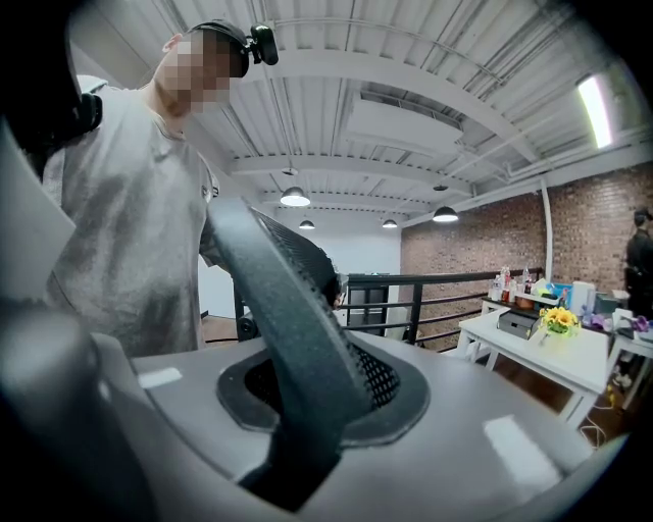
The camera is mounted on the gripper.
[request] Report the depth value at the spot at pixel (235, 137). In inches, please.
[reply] ~72.6 inches
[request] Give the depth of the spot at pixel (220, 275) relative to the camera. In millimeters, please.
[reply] ~2570 millimeters
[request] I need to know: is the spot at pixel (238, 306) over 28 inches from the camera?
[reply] yes
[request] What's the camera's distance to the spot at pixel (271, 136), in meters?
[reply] ~1.988 meters
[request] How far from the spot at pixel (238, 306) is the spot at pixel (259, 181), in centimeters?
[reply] ~366.8 centimeters
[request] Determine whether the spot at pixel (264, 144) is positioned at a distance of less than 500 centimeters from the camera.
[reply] yes
